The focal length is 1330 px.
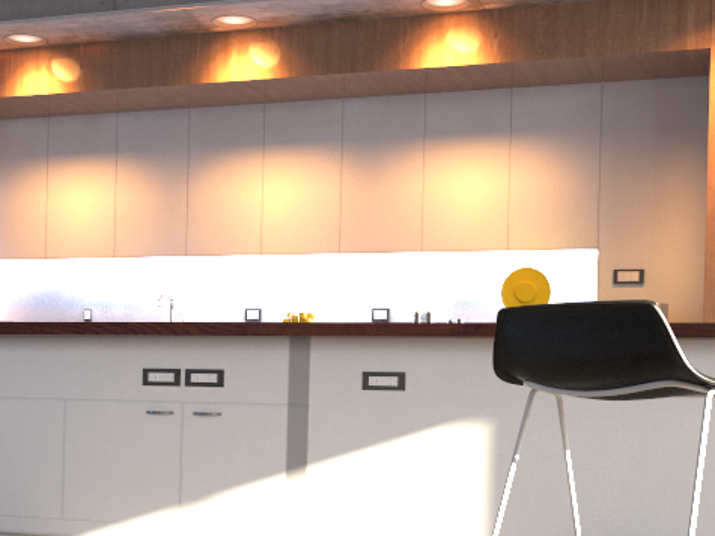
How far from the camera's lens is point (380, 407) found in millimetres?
4879

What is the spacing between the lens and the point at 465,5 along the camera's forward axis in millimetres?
7045

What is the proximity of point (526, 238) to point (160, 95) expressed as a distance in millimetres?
2268

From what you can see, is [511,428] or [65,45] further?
[65,45]

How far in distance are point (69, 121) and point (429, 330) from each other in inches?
171

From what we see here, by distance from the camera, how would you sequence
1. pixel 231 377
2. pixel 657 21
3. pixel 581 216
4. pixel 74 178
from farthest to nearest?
1. pixel 74 178
2. pixel 581 216
3. pixel 657 21
4. pixel 231 377

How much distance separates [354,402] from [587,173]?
9.79 feet

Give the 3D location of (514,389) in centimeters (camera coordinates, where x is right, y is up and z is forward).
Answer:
(55, -43, 475)

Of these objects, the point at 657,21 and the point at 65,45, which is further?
the point at 65,45

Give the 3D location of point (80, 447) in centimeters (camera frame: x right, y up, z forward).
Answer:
(-110, -71, 521)

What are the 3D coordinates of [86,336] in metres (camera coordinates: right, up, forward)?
(-1.08, -0.27, 5.25)

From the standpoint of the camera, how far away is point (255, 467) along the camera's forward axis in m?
4.99

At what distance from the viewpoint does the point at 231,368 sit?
5061mm

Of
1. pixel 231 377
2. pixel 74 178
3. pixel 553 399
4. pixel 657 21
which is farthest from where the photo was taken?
pixel 74 178

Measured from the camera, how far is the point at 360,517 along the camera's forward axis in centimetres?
486

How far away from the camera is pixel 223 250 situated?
8006 mm

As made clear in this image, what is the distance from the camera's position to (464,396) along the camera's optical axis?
4.79m

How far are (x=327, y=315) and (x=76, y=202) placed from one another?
5.75 ft

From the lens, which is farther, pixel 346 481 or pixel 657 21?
pixel 657 21

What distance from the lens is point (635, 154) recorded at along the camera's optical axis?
7.37 metres

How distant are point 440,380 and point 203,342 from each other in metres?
0.94

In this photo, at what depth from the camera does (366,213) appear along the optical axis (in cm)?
777

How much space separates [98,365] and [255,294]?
9.77 ft
